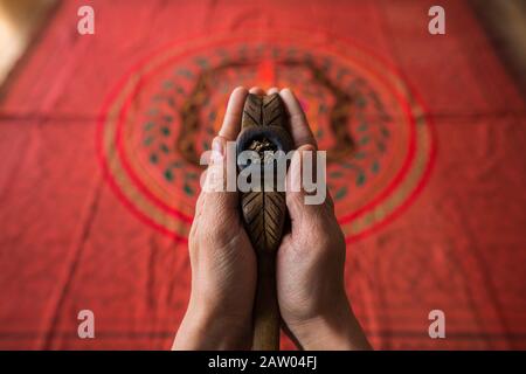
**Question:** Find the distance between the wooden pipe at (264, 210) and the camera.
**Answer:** 523mm

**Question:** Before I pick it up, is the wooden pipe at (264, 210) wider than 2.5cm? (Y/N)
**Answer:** Y

